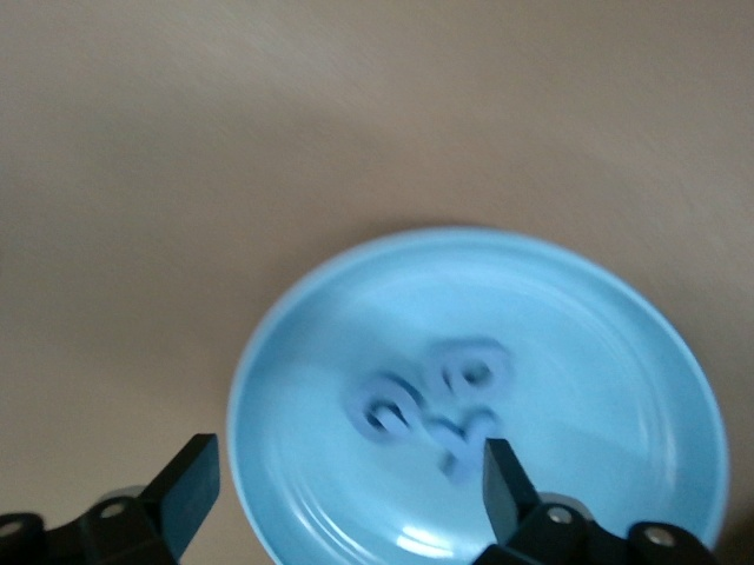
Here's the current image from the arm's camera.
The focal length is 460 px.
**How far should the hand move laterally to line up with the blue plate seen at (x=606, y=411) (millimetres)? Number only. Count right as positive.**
+102

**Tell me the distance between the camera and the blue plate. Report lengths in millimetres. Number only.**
185

